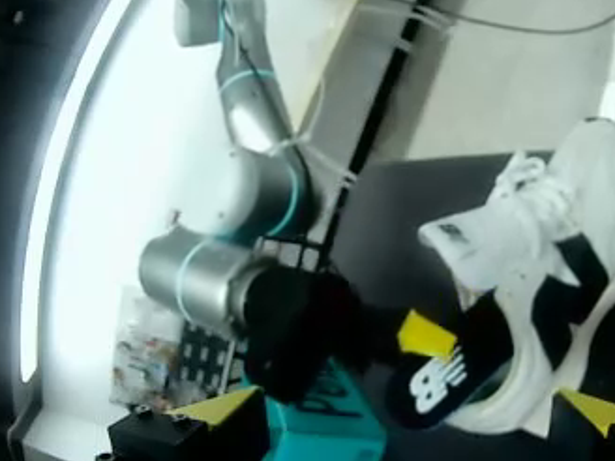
depth reading for the spot at [107, 330]: 3.11 m
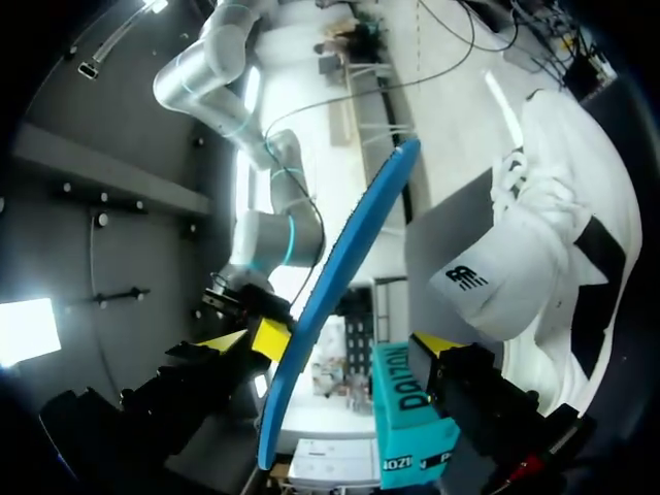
depth reading for the spot at [380, 256]: 2.99 m
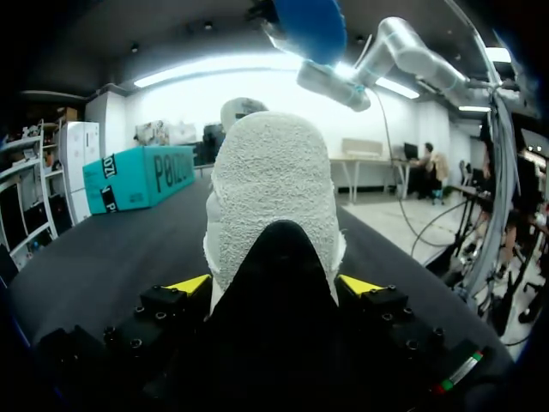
depth reading for the spot at [251, 186]: 0.09 m
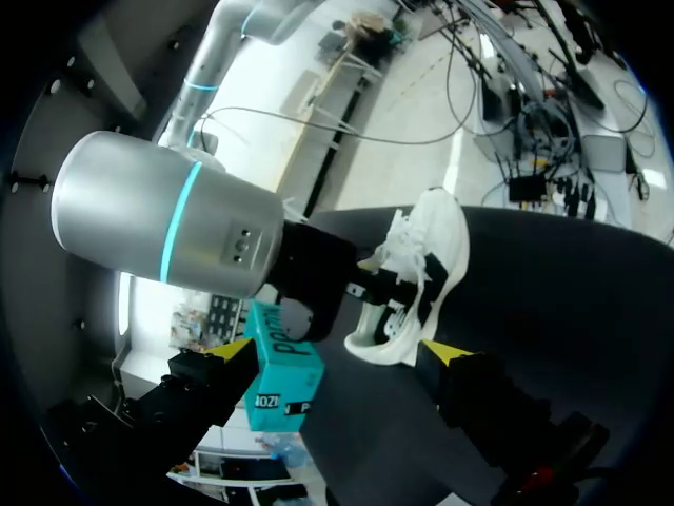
depth reading for the spot at [360, 175]: 2.39 m
